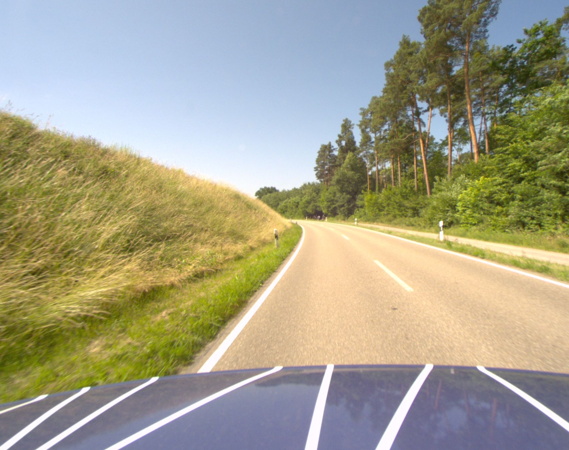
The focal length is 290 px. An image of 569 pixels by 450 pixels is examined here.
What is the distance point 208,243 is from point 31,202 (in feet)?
15.3

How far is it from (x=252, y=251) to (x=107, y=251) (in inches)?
295

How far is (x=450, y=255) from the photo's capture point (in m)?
10.1

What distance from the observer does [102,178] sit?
11689mm

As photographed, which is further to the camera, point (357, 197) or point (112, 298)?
point (357, 197)

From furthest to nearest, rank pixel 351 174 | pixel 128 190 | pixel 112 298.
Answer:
pixel 351 174 → pixel 128 190 → pixel 112 298

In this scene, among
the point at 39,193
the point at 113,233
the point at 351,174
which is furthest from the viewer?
the point at 351,174

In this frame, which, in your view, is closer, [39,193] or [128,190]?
[39,193]

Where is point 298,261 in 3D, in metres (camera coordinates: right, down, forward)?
(0.62, 1.37, 10.92)

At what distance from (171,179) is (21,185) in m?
8.98

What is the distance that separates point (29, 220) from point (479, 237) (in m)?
22.6

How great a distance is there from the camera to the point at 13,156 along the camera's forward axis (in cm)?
921

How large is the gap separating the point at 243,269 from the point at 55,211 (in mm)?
4737

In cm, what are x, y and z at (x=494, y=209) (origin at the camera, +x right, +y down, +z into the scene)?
(1601, -116, 1985)

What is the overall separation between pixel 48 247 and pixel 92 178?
6.57 metres

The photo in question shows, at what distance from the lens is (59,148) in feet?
38.7

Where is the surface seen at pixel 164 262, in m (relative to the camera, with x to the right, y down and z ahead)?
(-3.15, 1.02, 8.66)

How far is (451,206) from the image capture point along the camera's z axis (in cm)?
2683

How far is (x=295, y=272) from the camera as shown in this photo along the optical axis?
896cm

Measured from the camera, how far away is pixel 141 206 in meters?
9.84

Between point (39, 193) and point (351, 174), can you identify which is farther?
point (351, 174)

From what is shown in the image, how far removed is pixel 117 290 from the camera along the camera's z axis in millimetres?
5626

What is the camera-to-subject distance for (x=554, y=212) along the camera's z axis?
1420 centimetres
